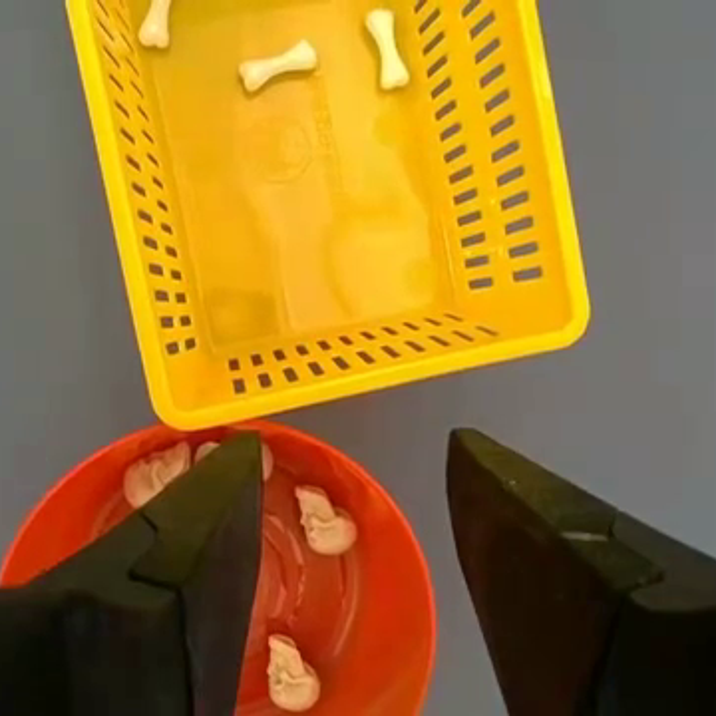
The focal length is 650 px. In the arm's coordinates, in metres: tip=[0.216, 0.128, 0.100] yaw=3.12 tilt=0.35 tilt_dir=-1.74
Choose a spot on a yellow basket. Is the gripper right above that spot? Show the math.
Yellow basket: pixel (343, 215)
Spot straight below the gripper: (311, 411)
Gap right in the picture ≈ 0.011 m
Gap up in the picture ≈ 0.064 m
Picture right, in the arm's axes = (cos(yaw), sin(yaw)) = (cos(3.12), sin(3.12)) = (-1.000, 0.022)
Picture up, in the arm's axes = (-sin(yaw), cos(yaw)) = (-0.022, -1.000)
Move = gap right * picture right + gap up * picture up = 0.011 * (-1.000, 0.022) + 0.064 * (-0.022, -1.000) = (-0.012, -0.064) m
Goal = tip + move = (0.216, 0.128) + (-0.012, -0.064) = (0.204, 0.064) m
Distance to move = sqrt((-0.012)^2 + (-0.064)^2) = 0.065 m
Lined up (within 0.02 m)? 0.065 >= 0.02, so no
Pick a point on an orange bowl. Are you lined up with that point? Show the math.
Orange bowl: pixel (347, 603)
Spot straight below the gripper: (311, 411)
Gap right in the picture ≈ 0.011 m
Gap up in the picture ≈ -0.062 m
Picture right, in the arm's axes = (cos(yaw), sin(yaw)) = (cos(3.12), sin(3.12)) = (-1.000, 0.022)
Picture up, in the arm's axes = (-sin(yaw), cos(yaw)) = (-0.022, -1.000)
Move = gap right * picture right + gap up * picture up = 0.011 * (-1.000, 0.022) + (-0.062) * (-0.022, -1.000) = (-0.010, 0.062) m
Goal = tip + move = (0.216, 0.128) + (-0.010, 0.062) = (0.206, 0.190) m
Distance to move = sqrt((-0.010)^2 + 0.062^2) = 0.063 m
Lined up (within 0.02 m)? 0.063 >= 0.02, so no
